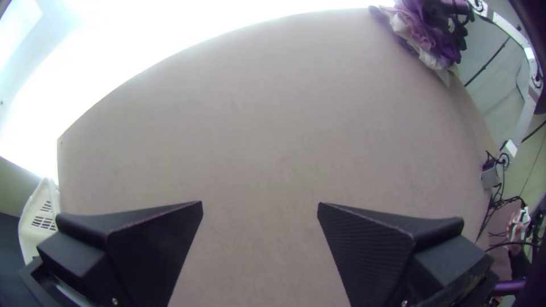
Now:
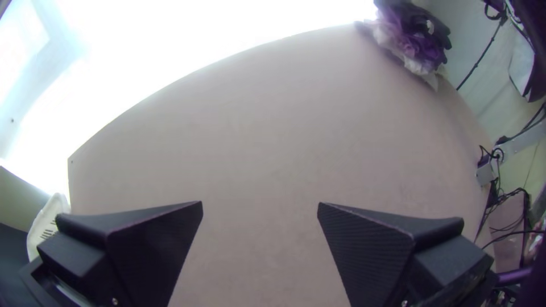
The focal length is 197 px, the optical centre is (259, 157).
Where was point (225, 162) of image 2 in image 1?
[228, 146]
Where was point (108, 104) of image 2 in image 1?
[102, 80]
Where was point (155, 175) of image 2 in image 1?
[149, 160]
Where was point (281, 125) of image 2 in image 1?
[292, 108]
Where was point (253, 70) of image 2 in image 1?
[262, 46]
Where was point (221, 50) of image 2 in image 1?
[227, 24]
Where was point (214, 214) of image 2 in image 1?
[214, 206]
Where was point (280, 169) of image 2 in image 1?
[289, 158]
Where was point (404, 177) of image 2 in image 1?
[414, 175]
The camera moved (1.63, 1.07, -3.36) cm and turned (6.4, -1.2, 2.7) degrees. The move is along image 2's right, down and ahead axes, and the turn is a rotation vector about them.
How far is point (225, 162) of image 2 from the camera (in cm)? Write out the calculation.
Match in image 1: (228, 146)
Lens distortion: small
Without the rotation = (228, 146) rotated by (-6.4, 1.2, -2.7) degrees = (232, 169)
Shift in x = 232 − 225 = 7 px, too small to triangulate
Estimated depth ≈ 31.7 cm
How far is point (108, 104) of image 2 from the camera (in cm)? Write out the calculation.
Match in image 1: (102, 80)
Lens distortion: too large to triangulate
Estimated depth ≈ 39.0 cm
